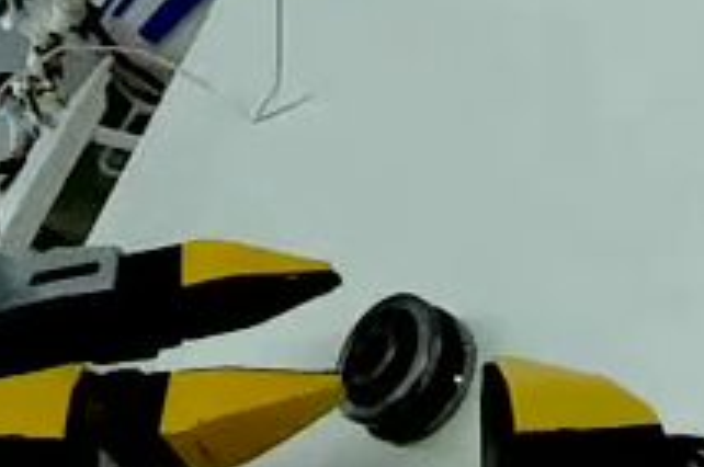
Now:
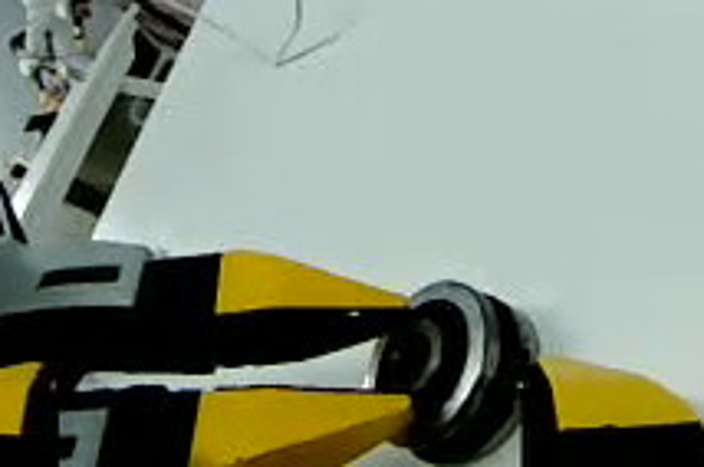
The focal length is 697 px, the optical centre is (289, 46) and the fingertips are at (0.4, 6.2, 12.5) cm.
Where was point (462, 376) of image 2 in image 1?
[411, 367]
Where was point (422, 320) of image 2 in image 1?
[381, 324]
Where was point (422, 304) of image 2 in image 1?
[382, 311]
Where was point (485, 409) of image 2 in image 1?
[429, 392]
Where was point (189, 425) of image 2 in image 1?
[159, 401]
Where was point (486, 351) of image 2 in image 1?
[431, 348]
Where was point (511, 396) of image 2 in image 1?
[453, 385]
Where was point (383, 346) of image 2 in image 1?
[349, 344]
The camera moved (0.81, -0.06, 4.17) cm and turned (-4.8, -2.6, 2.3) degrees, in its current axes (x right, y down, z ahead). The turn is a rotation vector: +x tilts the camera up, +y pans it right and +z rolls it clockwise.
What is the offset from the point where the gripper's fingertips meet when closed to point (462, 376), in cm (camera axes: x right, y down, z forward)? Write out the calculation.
Match in image 1: (411, 367)
Lens distortion: significant, but it mostly cancels in the depth
Corrected for the turn = (411, 367) rotated by (4.8, 2.6, -2.3) degrees = (451, 296)
Disparity in y = 296 − 376 = -80 px
Pixels from centre = 296 − 46 = 250 px
Depth = (focal length × move down − pixels from centre × move ahead) ÷ disparity = (697 × (-0.06) − 250 × 4.17) ÷ (-80) = (-41.82 − 1042.5) ÷ (-80) = -1084.32 ÷ (-80) = 13.6 cm
Right of the camera ≈ 3.7 cm
Down from the camera ≈ 7.2 cm
From the fingertips = (right, down, depth) − fingertips = (3.7, 7.2, 13.6) − (0.4, 6.2, 12.5) = (3.3, 1.0, 1.1) cm
Between the fingers? maybe
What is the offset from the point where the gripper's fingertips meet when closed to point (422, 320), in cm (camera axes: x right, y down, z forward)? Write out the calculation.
Match in image 1: (381, 324)
Lens distortion: significant, but it mostly cancels in the depth
Corrected for the turn = (381, 324) rotated by (4.8, 2.6, -2.3) degrees = (420, 256)
Disparity in y = 256 − 320 = -64 px
Pixels from centre = 256 − 46 = 210 px
Depth = (focal length × move down − pixels from centre × move ahead) ÷ disparity = (697 × (-0.06) − 210 × 4.17) ÷ (-64) = (-41.82 − 875.7) ÷ (-64) = -917.52 ÷ (-64) = 14.3 cm
Right of the camera ≈ 2.9 cm
Down from the camera ≈ 6.0 cm
From the fingertips = (right, down, depth) − fingertips = (2.9, 6.0, 14.3) − (0.4, 6.2, 12.5) = (2.5, -0.2, 1.8) cm
Between the fingers? no
